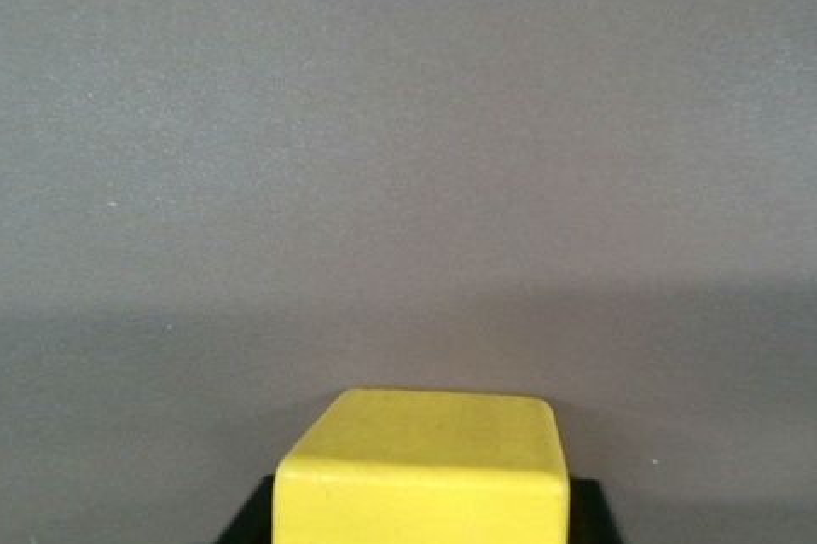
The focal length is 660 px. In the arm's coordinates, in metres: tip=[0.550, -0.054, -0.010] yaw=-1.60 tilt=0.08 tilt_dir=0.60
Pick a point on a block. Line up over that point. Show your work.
Block: pixel (420, 539)
Going straight down, the gripper lands at: (436, 510)
Error right in the picture ~ 0.003 m
Error up in the picture ~ 0.017 m (measured parallel to the ground, though from here the point appears below the landing spot)
Picture right, in the arm's axes = (cos(yaw), sin(yaw)) = (cos(-1.60), sin(-1.60)) = (-0.029, -1.000)
Picture up, in the arm's axes = (-sin(yaw), cos(yaw)) = (1.000, -0.029)
Move = error right * picture right + error up * picture up = 0.003 * (-0.029, -1.000) + 0.017 * (1.000, -0.029) = (0.017, -0.003) m
Goal = tip + move = (0.550, -0.054) + (0.017, -0.003) = (0.567, -0.057) m
Length of the move = sqrt(0.017**2 + (-0.003)**2) = 0.017 m
Already lined up (within 0.02 m)? 0.017 < 0.02, so yes
